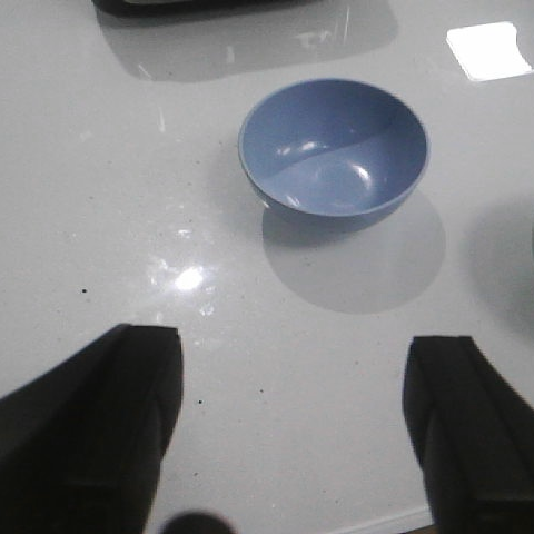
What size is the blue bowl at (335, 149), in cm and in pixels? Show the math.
True size ~ 13.0 cm
Edge pixels: (239, 136), (422, 169)
Apparent size = sqrt((422 - 239)**2 + (169 - 136)**2) = 186 px
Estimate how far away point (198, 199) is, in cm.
42.2
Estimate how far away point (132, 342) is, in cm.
10.6
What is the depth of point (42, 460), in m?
0.074
